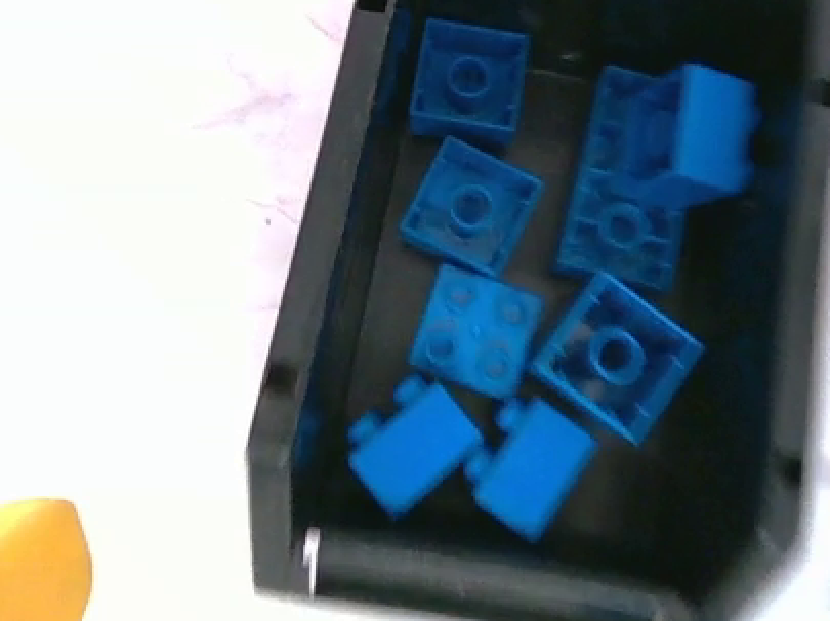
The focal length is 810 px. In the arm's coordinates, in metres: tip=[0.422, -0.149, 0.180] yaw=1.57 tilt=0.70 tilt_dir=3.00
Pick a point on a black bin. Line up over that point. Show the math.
Black bin: at (671, 531)
Going straight down, the gripper lands at: (431, 479)
Gap right in the image: about 0.068 m
Gap up in the image: about -0.016 m
Image right, in the arm's axes = (cos(yaw), sin(yaw)) = (cos(1.57), sin(1.57)) = (0.001, 1.000)
Image up, in the arm's axes = (-sin(yaw), cos(yaw)) = (-1.000, 0.001)
Move = gap right * image right + gap up * image up = 0.068 * (0.001, 1.000) + (-0.016) * (-1.000, 0.001) = (0.016, 0.068) m
New position = tip + move = (0.422, -0.149) + (0.016, 0.068) = (0.438, -0.081) m
Distance to move = sqrt(0.016^2 + 0.068^2) = 0.070 m
Lined up already (within 0.02 m)? 0.070 >= 0.02, so no
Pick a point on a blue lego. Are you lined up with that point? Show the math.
Blue lego: at (466, 218)
Going straight down, the gripper lands at: (431, 479)
Gap right in the image: about 0.011 m
Gap up in the image: about 0.075 m
Image right, in the arm's axes = (cos(yaw), sin(yaw)) = (cos(1.57), sin(1.57)) = (0.001, 1.000)
Image up, in the arm's axes = (-sin(yaw), cos(yaw)) = (-1.000, 0.001)
Move = gap right * image right + gap up * image up = 0.011 * (0.001, 1.000) + 0.075 * (-1.000, 0.001) = (-0.075, 0.011) m
New position = tip + move = (0.422, -0.149) + (-0.075, 0.011) = (0.347, -0.138) m
Distance to move = sqrt((-0.075)^2 + 0.011^2) = 0.076 m
Lined up (within 0.02 m)? 0.076 >= 0.02, so no
